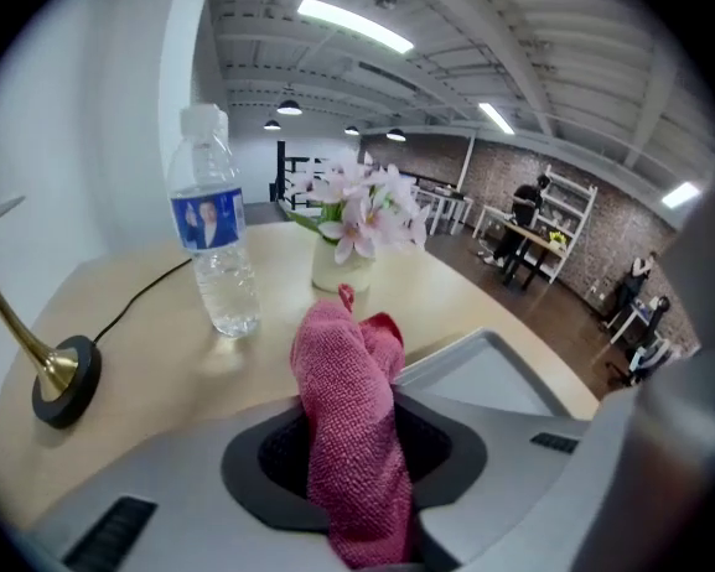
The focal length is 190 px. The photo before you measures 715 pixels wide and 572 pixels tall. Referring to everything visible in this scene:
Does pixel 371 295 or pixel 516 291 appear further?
pixel 516 291

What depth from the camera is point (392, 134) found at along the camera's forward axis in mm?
4322

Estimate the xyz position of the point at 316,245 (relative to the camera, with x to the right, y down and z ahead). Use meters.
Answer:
(-0.062, -0.062, 0.280)

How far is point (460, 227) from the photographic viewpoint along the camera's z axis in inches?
163.32

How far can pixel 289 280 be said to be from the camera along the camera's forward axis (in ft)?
1.004

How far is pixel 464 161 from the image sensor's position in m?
4.028

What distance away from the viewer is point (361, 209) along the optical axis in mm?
189

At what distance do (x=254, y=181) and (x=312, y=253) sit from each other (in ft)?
15.354

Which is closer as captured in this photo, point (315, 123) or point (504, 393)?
point (504, 393)

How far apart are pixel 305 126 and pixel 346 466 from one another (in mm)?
6298

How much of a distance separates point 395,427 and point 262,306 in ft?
0.766

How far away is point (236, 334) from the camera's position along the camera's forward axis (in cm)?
19.5

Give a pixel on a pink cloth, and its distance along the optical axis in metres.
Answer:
(352, 440), 0.067 metres

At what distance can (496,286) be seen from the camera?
2.229 metres

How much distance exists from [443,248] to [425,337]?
3072mm

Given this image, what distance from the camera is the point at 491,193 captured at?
12.387ft

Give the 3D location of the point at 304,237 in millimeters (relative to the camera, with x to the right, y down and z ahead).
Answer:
(-135, -127, 461)

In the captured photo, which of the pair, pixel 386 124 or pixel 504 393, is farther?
pixel 386 124
